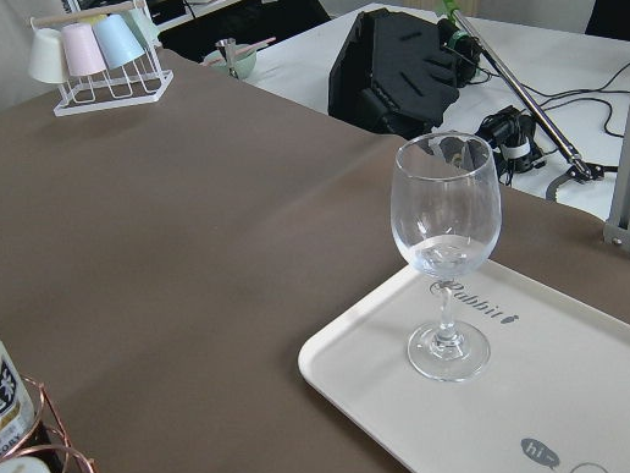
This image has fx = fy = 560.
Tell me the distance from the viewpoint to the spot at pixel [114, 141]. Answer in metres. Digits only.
0.992

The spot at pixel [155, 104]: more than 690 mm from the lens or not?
yes

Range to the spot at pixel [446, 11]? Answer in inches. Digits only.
50.8

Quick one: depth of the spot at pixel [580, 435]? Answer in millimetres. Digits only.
420

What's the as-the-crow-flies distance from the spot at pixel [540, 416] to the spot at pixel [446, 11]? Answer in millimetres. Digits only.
1073

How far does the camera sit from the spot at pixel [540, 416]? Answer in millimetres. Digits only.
437

